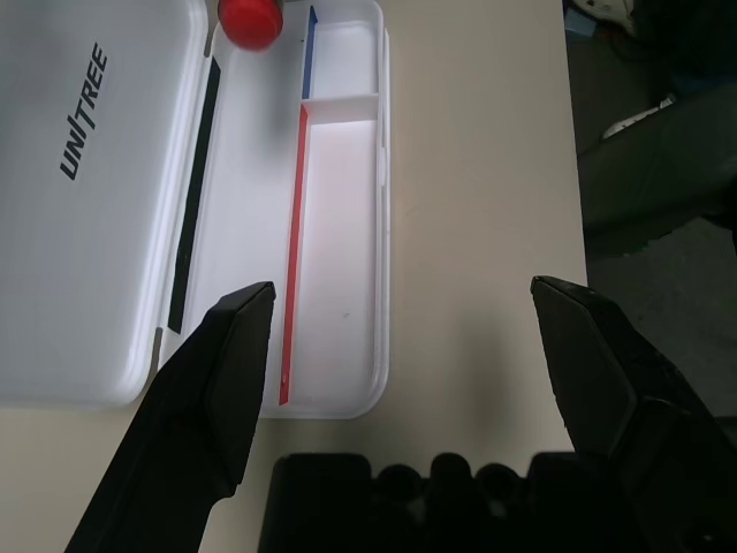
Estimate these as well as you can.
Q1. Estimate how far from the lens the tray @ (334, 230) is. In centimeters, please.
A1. 18.6 centimetres

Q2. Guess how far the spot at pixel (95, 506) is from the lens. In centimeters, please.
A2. 6.3 centimetres

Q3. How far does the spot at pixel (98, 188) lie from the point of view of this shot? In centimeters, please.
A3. 15.6 centimetres

